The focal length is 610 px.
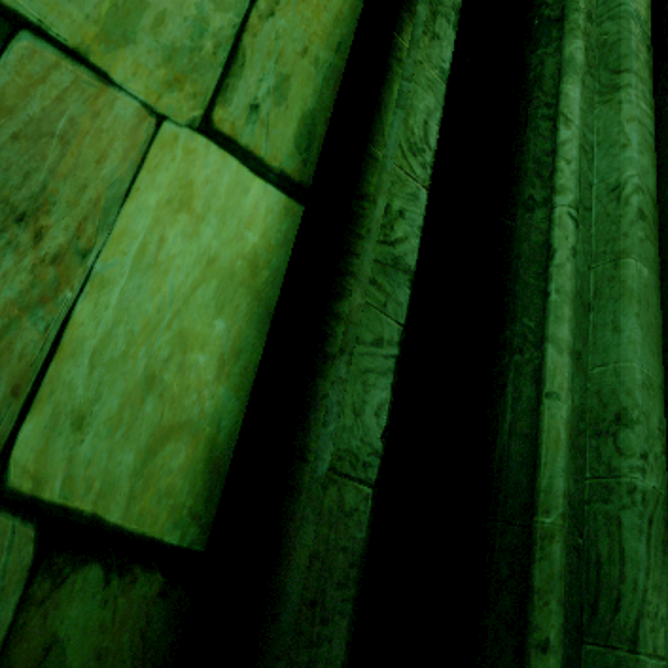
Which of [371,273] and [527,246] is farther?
[527,246]

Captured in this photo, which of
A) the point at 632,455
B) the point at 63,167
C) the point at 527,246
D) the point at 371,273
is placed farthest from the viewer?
the point at 527,246

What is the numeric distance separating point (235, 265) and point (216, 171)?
192 mm

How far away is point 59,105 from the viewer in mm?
1045

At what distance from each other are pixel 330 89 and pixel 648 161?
0.84 metres

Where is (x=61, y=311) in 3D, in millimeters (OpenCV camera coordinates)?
(-415, -35, 969)

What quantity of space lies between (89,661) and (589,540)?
2.87 ft

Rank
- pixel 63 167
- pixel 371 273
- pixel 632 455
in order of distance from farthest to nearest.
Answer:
1. pixel 371 273
2. pixel 632 455
3. pixel 63 167

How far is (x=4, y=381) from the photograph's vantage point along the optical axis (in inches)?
35.5

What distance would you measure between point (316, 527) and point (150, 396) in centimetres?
37

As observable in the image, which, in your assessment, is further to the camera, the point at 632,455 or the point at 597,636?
the point at 632,455

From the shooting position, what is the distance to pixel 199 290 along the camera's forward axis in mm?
1116

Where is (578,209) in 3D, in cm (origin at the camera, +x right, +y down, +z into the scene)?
(59, -30, 140)

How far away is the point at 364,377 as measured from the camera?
1.23 m

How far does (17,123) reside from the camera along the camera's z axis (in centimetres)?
100

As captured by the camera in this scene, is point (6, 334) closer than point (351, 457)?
Yes

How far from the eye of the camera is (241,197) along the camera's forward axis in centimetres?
122

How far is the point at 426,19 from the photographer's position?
1671 millimetres

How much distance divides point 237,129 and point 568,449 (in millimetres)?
921

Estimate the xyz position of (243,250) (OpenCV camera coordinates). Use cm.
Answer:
(-17, -16, 119)

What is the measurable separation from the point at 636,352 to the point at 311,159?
0.82m

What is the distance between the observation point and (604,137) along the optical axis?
5.11 feet

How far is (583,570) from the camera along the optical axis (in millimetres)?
1120
